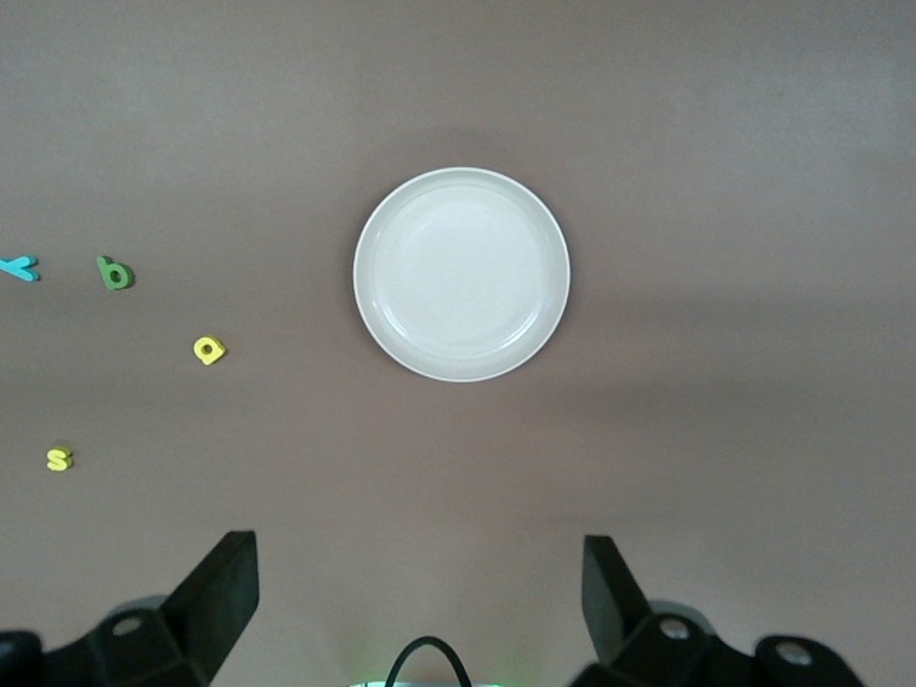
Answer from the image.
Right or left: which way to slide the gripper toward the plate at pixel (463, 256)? That's right.
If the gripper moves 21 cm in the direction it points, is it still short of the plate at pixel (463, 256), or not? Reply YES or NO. YES
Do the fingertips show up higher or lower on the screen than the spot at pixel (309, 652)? The fingertips are higher in the image.
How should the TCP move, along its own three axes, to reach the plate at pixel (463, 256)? The gripper should go 1.6 cm right, 10.1 cm up and 37.1 cm forward.
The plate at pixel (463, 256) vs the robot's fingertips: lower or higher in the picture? The plate at pixel (463, 256) is higher in the picture.
